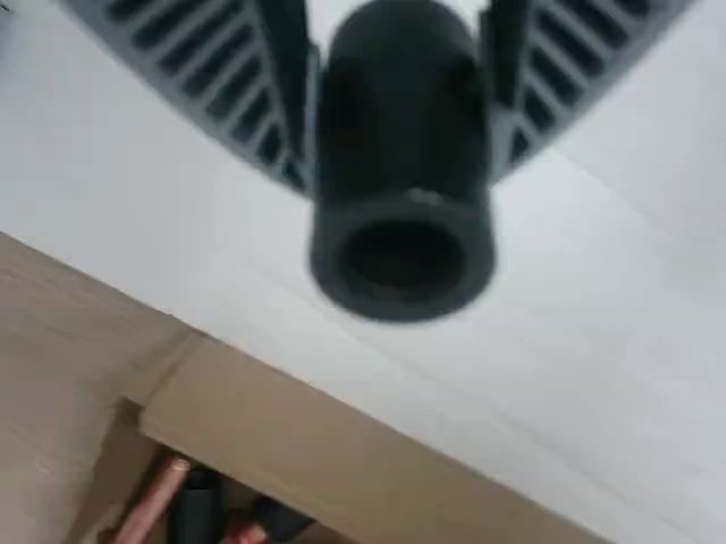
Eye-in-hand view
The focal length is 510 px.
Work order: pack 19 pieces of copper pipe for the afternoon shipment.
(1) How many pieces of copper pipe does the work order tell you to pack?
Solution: The work order says to pack 19 pieces of copper pipe.
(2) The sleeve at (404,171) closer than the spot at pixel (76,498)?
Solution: yep
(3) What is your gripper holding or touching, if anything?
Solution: A dark, hollow cylinder
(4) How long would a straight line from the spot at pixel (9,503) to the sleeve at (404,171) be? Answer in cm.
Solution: around 28.6 centimetres
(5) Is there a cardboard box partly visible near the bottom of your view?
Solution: Yes, there is
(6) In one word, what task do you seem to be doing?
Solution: Sorting
